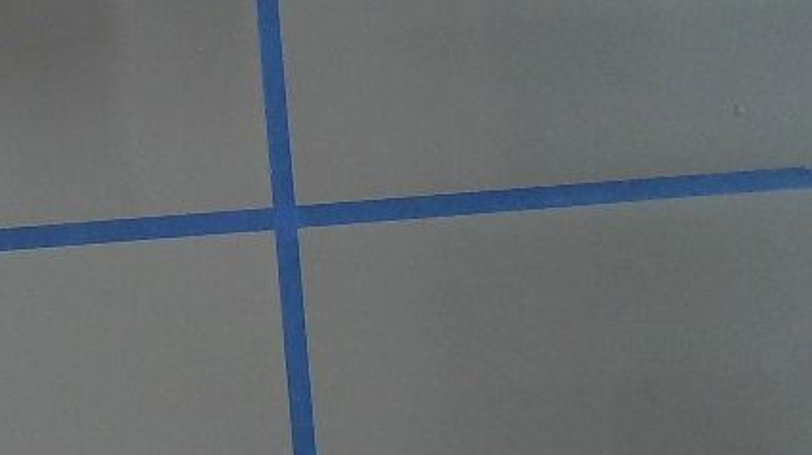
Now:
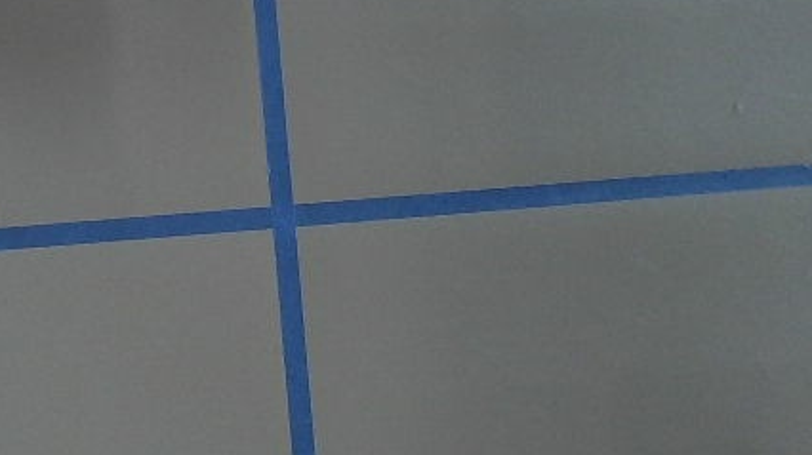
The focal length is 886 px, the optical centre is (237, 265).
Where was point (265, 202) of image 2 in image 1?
[268, 203]
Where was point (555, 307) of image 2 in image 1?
[556, 309]
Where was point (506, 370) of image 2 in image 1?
[507, 371]
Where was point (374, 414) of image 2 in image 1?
[375, 415]
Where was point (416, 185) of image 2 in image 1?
[418, 187]
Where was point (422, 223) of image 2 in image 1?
[423, 225]
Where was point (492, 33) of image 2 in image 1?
[494, 35]
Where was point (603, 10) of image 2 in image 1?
[605, 12]
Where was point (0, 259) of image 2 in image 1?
[3, 260]
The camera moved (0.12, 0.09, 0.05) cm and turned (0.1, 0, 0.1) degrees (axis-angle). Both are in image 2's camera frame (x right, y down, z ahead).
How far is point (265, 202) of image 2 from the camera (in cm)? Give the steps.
Same point in image 1: (268, 203)
Lens distortion: small
With the camera's turn undone = (268, 203) rotated by (-0.1, 0, -0.1) degrees = (268, 204)
Disparity in x = 268 − 265 = 3 px, too small to triangulate
Depth by eye ≈ 39.2 cm
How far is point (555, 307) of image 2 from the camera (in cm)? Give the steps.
Same point in image 1: (556, 309)
Lens distortion: small
With the camera's turn undone = (556, 309) rotated by (-0.1, 0, -0.1) degrees = (556, 310)
Disparity in y = 310 − 307 = 3 px, too small to triangulate
Depth by eye ≈ 38.9 cm
